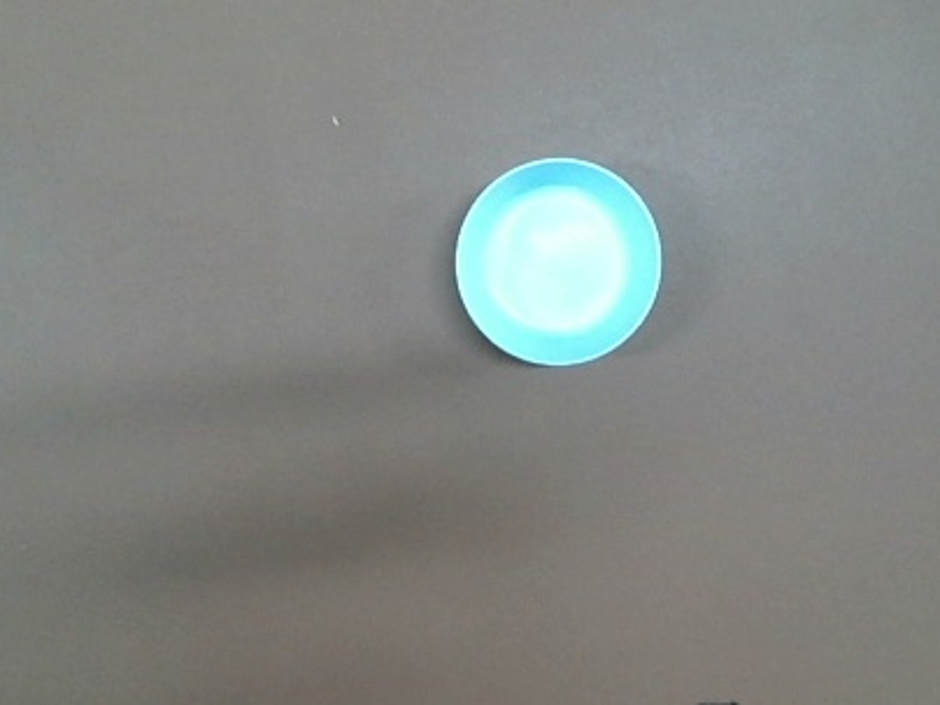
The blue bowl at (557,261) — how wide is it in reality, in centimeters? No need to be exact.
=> 12 cm.
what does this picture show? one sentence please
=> a round light blue bowl sits on a plain grey surface, seen from above.
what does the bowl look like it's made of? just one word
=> plastic
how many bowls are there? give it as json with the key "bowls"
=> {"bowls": 1}
